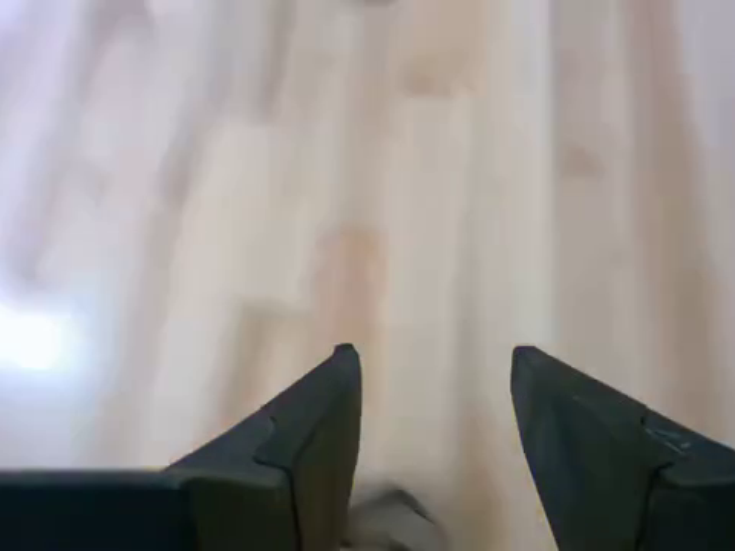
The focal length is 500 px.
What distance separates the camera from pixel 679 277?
0.237 m

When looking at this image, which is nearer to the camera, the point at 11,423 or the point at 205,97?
the point at 11,423

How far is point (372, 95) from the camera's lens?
312mm

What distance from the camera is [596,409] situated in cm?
7.3

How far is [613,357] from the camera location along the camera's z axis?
0.765ft

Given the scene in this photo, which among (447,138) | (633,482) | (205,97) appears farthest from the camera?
(205,97)

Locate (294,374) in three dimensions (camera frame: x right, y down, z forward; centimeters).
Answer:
(-3.9, 5.3, 26.9)

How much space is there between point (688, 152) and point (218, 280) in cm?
27.1

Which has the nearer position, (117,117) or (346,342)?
(346,342)

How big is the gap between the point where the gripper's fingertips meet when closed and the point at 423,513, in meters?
0.155

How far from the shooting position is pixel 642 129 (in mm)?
264

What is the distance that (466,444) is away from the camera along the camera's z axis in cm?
23.7

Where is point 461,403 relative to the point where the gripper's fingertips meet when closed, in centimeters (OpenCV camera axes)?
(3.1, 4.3, 13.5)

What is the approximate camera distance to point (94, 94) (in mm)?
368

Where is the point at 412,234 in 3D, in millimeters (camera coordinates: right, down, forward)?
(26, -23, 277)

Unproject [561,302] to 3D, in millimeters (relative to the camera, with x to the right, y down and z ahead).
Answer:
(98, 14, 247)

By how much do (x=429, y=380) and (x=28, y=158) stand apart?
0.325 meters

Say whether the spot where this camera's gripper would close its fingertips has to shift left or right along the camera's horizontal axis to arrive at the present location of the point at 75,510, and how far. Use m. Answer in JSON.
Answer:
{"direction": "left", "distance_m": 0.037}

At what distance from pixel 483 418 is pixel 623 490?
0.182 meters

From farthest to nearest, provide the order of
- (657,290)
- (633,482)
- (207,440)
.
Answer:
(207,440), (657,290), (633,482)

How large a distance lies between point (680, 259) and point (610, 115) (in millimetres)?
90

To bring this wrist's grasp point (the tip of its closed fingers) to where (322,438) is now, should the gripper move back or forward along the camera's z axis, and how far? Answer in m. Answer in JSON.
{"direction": "back", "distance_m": 0.036}

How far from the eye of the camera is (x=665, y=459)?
58 millimetres

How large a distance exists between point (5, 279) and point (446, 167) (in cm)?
29.4

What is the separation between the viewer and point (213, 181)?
1.050 ft

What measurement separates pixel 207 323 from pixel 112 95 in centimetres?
19.5

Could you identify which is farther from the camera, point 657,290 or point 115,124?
point 115,124
